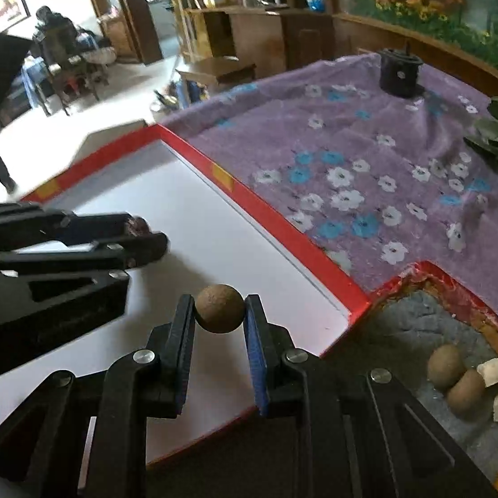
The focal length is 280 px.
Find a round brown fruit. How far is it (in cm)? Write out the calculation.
Pixel: (220, 304)
Edges: (220, 284), (220, 333)
Apparent size = 333 - 284 = 49 px
Physical size: about 2.0 cm
Depth = focal length * physical size / apparent size = 280 * 2.0 / 49 = 11.4 cm
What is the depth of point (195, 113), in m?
0.305
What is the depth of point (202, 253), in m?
0.182
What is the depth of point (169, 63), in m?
2.929
